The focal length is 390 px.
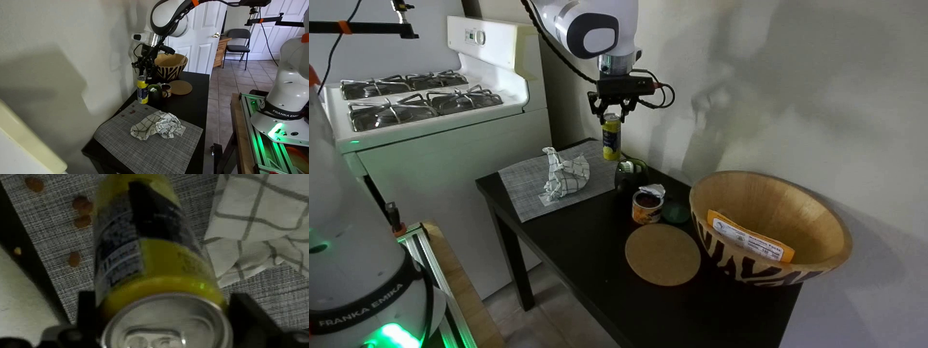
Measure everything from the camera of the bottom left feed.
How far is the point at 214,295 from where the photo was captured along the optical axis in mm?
152

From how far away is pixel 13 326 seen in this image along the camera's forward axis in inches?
14.31

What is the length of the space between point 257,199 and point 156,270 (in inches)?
8.01

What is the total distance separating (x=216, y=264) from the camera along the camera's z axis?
1.308 ft

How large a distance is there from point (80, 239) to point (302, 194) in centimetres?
20.5

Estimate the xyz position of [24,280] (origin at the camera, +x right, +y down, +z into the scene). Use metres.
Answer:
(-0.144, 0.022, 0.416)

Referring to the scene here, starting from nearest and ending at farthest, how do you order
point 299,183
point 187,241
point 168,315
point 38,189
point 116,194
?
point 168,315 < point 187,241 < point 116,194 < point 299,183 < point 38,189

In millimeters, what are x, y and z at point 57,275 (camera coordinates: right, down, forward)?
(-107, 15, 420)

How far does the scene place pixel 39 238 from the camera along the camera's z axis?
39.1cm

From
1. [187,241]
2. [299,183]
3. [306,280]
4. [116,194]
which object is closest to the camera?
[187,241]

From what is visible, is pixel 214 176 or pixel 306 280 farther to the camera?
pixel 306 280

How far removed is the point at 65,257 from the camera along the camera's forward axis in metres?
0.408

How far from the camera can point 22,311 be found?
390mm

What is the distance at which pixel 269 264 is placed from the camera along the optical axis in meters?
0.422

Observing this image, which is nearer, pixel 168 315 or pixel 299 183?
pixel 168 315

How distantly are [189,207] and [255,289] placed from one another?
133 mm

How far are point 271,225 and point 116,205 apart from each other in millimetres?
187

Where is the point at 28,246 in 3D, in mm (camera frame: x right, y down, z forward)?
(-132, -16, 396)

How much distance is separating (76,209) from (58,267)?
75 millimetres

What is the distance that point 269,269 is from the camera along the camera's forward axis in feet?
1.447

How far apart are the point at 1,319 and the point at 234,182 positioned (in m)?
0.239

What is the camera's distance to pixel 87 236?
39.6 centimetres

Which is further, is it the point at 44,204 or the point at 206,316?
the point at 44,204
